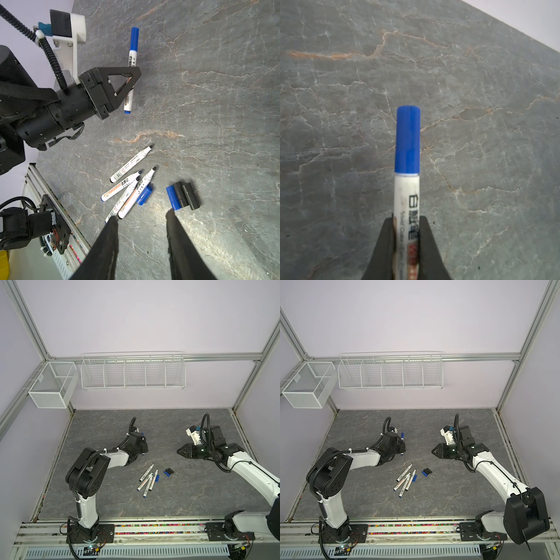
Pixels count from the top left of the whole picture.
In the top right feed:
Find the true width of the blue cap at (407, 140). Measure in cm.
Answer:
I'd put it at 1.3 centimetres.
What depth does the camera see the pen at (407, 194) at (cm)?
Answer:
The camera is 8.0 centimetres from the pen at (407, 194).
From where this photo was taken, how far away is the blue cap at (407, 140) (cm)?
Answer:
8.3 centimetres or so.
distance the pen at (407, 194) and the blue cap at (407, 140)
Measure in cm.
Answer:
Roughly 2.5 centimetres.
